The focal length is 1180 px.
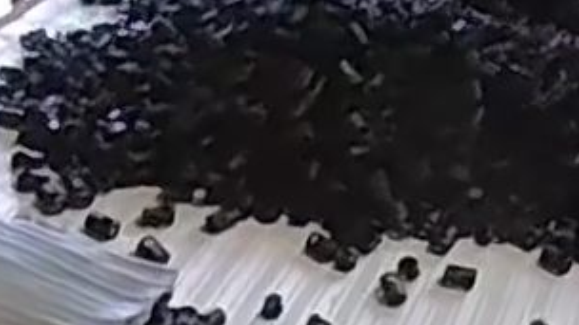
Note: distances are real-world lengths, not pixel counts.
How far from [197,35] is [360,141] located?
145mm

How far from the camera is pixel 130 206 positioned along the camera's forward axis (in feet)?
2.415

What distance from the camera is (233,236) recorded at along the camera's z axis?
0.727 meters

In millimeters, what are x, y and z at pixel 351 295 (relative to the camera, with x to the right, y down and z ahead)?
(36, 77, 685)

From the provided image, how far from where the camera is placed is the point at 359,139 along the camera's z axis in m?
0.760

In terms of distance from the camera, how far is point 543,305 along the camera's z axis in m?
0.694

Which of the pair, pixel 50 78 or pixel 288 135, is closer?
pixel 288 135

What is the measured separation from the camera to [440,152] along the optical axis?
0.762 meters

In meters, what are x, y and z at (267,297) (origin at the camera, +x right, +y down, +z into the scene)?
(-0.012, 0.076, 0.674)

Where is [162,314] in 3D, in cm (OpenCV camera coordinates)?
(-6.8, 8.3, 65.3)

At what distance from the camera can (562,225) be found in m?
0.742

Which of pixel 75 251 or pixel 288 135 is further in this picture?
pixel 288 135

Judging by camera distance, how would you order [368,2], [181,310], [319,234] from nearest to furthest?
[181,310] → [319,234] → [368,2]

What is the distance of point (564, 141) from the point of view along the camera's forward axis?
2.511 feet

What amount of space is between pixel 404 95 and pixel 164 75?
0.537 ft

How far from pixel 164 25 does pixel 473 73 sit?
22.0 cm

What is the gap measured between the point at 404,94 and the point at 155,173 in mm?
170

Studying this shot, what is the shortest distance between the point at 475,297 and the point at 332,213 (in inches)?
4.16

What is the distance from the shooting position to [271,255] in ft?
2.340

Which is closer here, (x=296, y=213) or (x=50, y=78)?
(x=296, y=213)

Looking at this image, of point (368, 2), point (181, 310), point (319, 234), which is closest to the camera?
point (181, 310)

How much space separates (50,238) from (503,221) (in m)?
0.279

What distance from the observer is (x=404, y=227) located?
0.741m
